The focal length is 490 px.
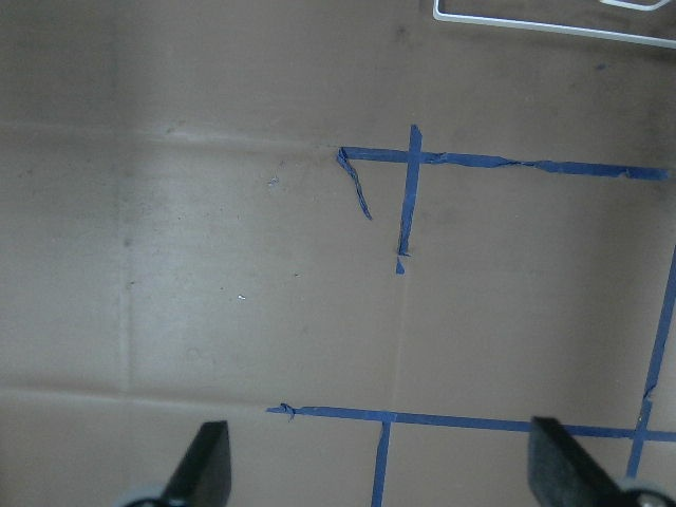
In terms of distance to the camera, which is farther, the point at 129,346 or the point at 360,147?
the point at 129,346

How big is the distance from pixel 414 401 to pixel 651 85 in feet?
1.114

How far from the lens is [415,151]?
1.365 ft

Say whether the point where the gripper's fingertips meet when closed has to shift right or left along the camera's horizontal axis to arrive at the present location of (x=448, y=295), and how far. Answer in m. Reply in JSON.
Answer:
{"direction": "right", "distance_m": 0.085}

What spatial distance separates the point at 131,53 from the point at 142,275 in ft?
0.619

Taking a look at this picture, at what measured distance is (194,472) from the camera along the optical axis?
0.116 metres

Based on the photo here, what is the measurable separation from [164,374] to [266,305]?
0.120 meters

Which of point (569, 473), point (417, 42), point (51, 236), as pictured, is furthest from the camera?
point (51, 236)

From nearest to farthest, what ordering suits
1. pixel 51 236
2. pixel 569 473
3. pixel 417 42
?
1. pixel 569 473
2. pixel 417 42
3. pixel 51 236

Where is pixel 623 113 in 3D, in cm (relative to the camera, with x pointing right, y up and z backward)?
(23.5, 11.6, -40.6)

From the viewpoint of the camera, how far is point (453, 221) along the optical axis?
0.427 metres

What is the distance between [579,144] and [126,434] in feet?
1.615

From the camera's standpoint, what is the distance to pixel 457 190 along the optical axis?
0.422 meters

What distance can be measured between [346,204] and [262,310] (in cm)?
12.3

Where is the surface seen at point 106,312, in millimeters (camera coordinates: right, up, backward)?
(-215, -54, -450)

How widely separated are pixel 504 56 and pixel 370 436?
14.13 inches

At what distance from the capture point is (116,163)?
0.422 m

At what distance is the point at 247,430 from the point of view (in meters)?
0.472

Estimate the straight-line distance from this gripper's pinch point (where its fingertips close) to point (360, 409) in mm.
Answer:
317

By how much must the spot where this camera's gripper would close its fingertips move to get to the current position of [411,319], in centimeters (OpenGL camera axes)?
(5.3, -0.2, -28.6)

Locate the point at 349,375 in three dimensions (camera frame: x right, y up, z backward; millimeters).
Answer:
(8, -114, -458)

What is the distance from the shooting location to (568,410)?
46.1 centimetres

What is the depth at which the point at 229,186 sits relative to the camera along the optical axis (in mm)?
425

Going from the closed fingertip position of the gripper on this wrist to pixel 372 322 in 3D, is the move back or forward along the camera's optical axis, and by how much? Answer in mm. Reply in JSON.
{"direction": "forward", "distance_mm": 287}

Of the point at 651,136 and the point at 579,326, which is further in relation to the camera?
the point at 579,326

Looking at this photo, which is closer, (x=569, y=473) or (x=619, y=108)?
(x=569, y=473)

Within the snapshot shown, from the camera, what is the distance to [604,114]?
407mm
